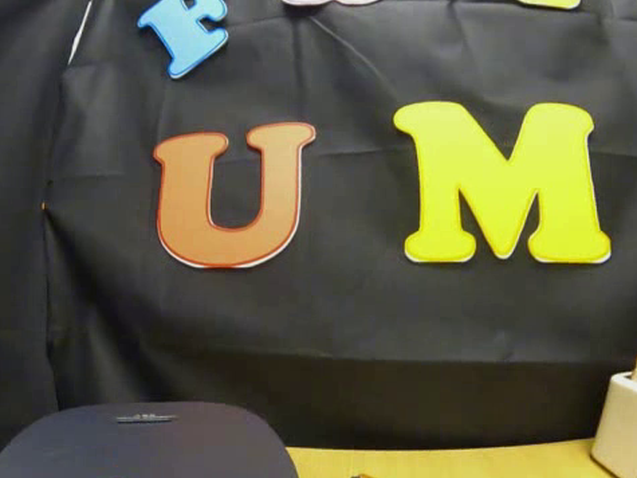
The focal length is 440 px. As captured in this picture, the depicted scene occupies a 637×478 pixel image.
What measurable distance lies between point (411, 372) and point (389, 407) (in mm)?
75

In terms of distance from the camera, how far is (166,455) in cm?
23.3

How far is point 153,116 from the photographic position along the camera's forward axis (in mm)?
811

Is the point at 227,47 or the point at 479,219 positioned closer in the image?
the point at 479,219

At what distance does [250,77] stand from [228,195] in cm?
28.0

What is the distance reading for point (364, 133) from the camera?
677mm

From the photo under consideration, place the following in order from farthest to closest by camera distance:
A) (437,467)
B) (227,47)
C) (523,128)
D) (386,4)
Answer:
(227,47)
(386,4)
(523,128)
(437,467)

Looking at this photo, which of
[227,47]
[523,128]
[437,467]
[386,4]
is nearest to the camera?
[437,467]

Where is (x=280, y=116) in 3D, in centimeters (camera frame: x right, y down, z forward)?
(-5.9, -25.1, 73.3)

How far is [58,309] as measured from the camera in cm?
74.7

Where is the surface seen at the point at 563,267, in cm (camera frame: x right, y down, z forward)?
(36.9, 3.1, 56.0)

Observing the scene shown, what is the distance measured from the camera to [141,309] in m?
0.690

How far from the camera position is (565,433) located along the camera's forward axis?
55.7 cm

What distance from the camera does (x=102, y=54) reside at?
2.838ft

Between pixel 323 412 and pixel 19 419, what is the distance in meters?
0.638

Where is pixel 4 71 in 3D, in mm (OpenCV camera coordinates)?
(-679, -487, 715)

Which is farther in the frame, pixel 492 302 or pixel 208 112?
pixel 208 112

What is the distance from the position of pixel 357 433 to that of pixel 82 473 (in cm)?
51.7

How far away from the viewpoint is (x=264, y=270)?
669mm

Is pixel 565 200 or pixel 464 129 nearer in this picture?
pixel 565 200

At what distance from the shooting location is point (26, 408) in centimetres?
66.0

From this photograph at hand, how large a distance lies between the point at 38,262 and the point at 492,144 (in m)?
0.894

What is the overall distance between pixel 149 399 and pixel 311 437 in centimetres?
32.0
